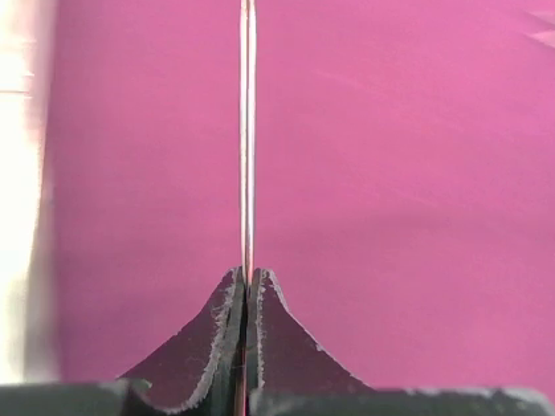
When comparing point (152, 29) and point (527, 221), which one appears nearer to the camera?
point (152, 29)

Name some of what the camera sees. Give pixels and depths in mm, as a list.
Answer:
- thin pointed steel instrument [247,107]: 224 mm
- cloth [405,174]: 244 mm

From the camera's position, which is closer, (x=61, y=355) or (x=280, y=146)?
(x=61, y=355)

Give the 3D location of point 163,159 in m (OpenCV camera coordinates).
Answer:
(-0.048, -0.020, 0.216)

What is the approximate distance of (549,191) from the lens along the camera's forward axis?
0.868 ft

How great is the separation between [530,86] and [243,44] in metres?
0.154

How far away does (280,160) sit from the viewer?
229mm

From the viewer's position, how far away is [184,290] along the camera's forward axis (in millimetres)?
214

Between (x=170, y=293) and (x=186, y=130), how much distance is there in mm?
68

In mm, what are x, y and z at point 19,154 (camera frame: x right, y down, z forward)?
(-102, -21, 204)

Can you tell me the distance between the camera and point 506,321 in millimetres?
252

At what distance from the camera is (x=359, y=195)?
0.777ft

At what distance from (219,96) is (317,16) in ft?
0.203

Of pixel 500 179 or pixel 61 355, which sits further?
pixel 500 179

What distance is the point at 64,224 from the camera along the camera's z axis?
20.4 centimetres

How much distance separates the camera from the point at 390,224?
0.786 feet

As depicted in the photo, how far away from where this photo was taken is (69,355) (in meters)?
0.201

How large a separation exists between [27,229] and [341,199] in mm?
132
